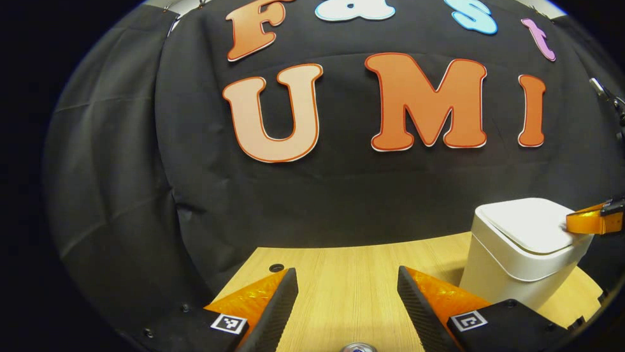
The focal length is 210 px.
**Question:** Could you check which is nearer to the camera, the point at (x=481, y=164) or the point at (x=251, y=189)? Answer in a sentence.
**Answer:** The point at (x=481, y=164) is closest.

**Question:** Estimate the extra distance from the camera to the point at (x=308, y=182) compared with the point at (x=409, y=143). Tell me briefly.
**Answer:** by 109 mm

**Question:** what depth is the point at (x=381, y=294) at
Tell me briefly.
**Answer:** Depth: 404 mm.

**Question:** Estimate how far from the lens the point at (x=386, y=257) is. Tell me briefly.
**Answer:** Somewhere near 555 mm.

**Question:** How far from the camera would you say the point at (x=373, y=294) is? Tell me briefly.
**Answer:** 413 mm from the camera.

